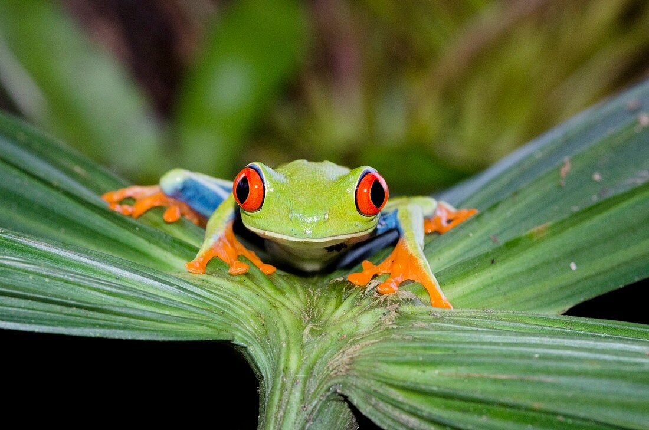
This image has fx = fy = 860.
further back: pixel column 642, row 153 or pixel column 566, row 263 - pixel column 642, row 153
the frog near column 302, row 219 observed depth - 12.6 centimeters
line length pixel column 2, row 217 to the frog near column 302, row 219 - 4.2 centimeters
